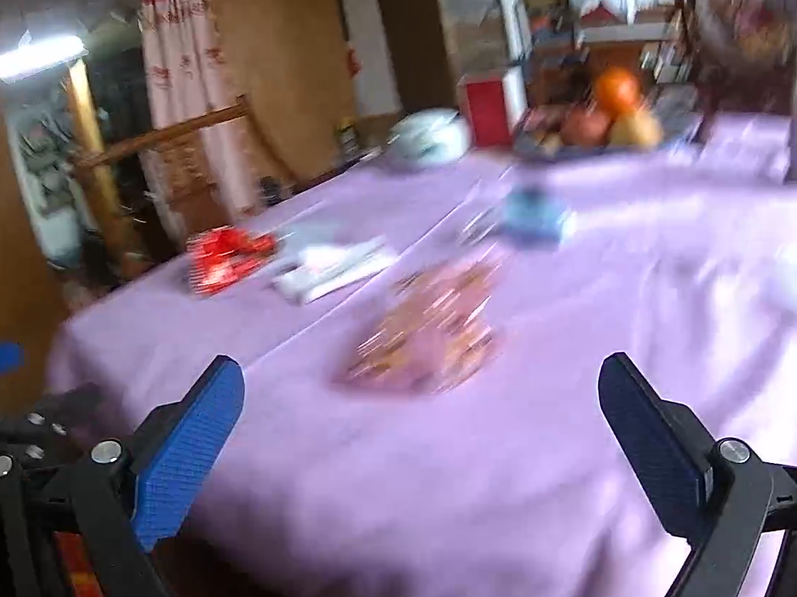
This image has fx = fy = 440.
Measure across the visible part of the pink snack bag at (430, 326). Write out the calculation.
Real size ≈ 7.5 cm
Edge pixels: (392, 299), (484, 364)
Size in pixels = √((484 − 392)² + (364 − 299)²) = 113 px
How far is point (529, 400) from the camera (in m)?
0.22
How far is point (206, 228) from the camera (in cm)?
103.1
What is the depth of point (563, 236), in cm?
40.0
